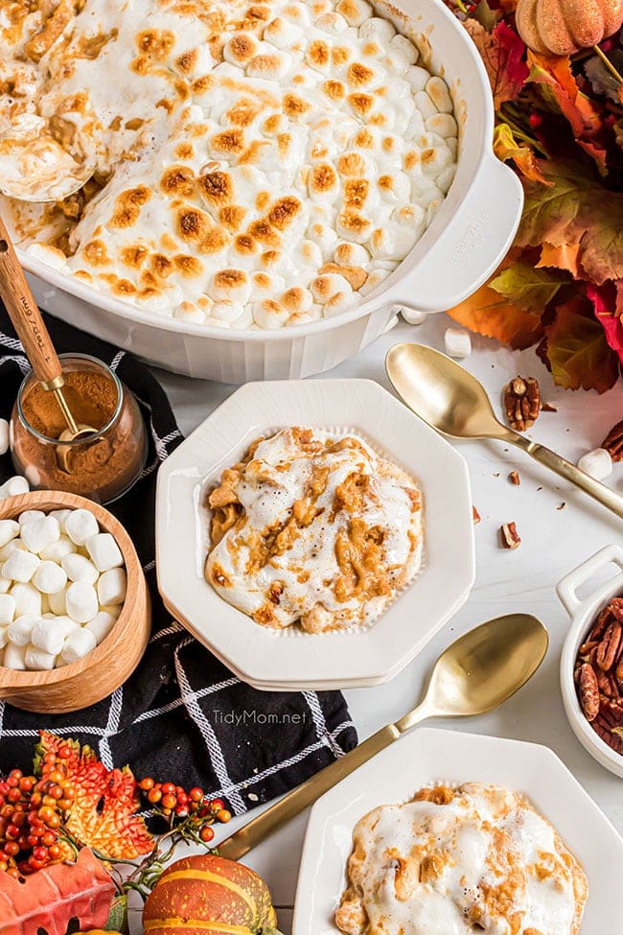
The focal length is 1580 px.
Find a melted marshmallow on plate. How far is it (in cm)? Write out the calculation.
Location: (312, 531)
Endpoints: (213, 545), (420, 518)
Size in pixels = √((420 − 213)² + (545 − 518)²) = 209 px
Actual size ≈ 10.1 cm
Distance from the camera = focal length × actual size ÷ size in pixels = 1580 × 10.1 ÷ 209 = 76.4 cm
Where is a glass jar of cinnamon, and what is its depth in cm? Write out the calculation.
Location: (83, 454)
Endpoints: (30, 373), (127, 488)
Size in pixels = √((127 − 30)² + (488 − 373)²) = 150 px
Actual size ≈ 7.6 cm
Distance from the camera = focal length × actual size ÷ size in pixels = 1580 × 7.6 ÷ 150 = 80.1 cm
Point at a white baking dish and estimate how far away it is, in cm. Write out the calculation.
Location: (579, 635)
Endpoints: (588, 752), (590, 556)
Size in pixels = √((590 − 588)² + (752 − 556)²) = 196 px
Actual size ≈ 9.5 cm
Distance from the camera = focal length × actual size ÷ size in pixels = 1580 × 9.5 ÷ 196 = 76.6 cm
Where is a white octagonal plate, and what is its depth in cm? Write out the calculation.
Location: (297, 644)
Endpoints: (159, 501), (473, 570)
Size in pixels = √((473 − 159)² + (570 − 501)²) = 321 px
Actual size ≈ 15.5 cm
Distance from the camera = focal length × actual size ÷ size in pixels = 1580 × 15.5 ÷ 321 = 76.3 cm
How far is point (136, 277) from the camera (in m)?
0.814
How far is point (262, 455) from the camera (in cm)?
77.6
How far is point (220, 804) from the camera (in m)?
0.761
